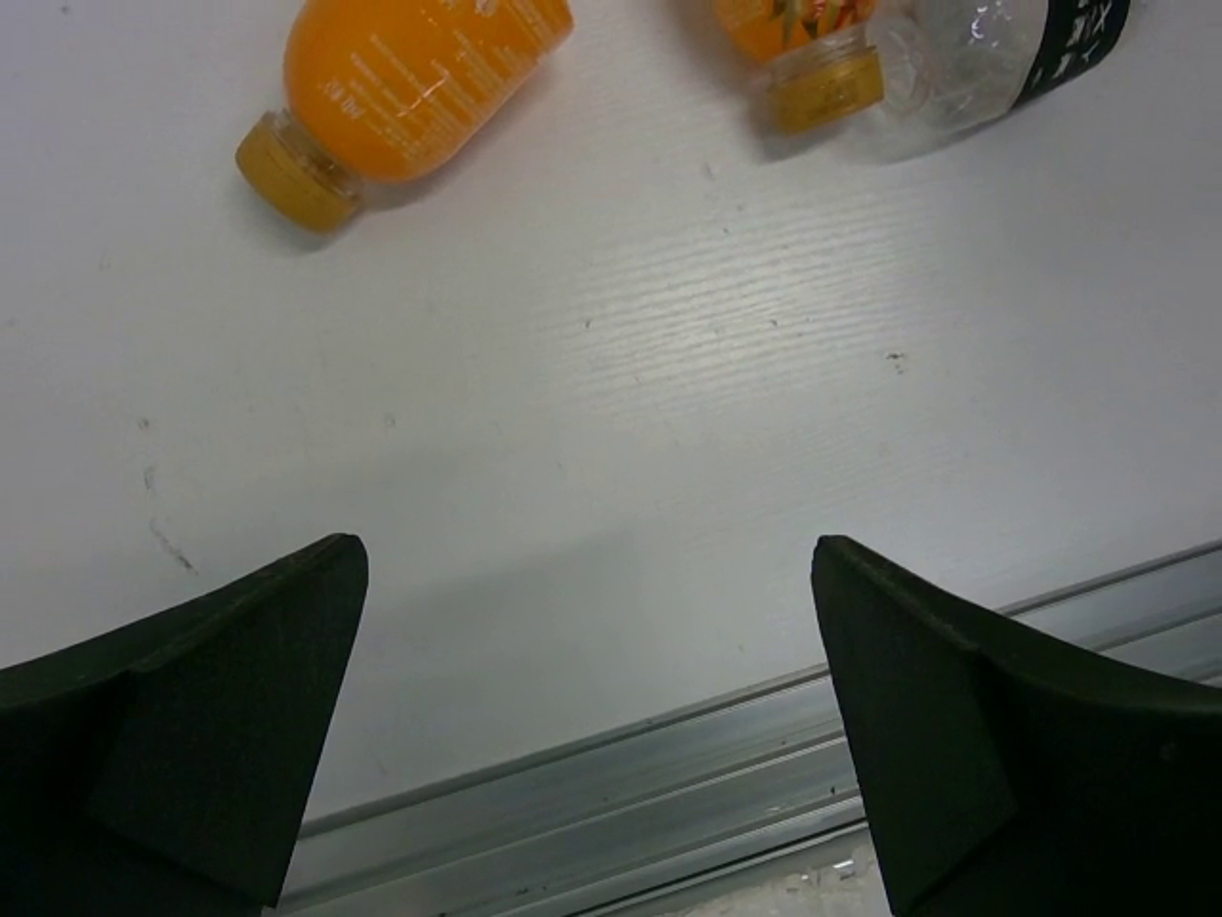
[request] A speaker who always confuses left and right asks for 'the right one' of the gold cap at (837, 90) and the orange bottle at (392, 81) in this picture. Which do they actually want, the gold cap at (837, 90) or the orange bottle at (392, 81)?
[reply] The orange bottle.
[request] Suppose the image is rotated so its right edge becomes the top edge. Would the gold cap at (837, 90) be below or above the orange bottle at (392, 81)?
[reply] Above.
